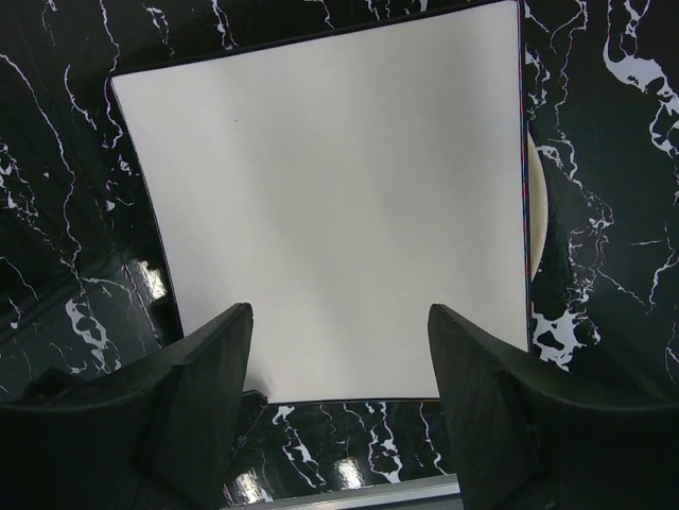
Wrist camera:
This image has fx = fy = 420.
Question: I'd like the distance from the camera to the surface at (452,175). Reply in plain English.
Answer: From the lens, the surface at (452,175) is about 9.4 inches away.

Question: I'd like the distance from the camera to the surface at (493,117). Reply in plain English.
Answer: From the lens, the surface at (493,117) is about 8.9 inches away.

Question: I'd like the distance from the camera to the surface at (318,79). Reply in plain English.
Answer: From the lens, the surface at (318,79) is about 9.1 inches away.

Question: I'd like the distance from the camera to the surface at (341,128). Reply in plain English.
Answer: From the lens, the surface at (341,128) is about 9.3 inches away.

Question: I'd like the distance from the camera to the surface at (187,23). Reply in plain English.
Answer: From the lens, the surface at (187,23) is about 9.5 inches away.

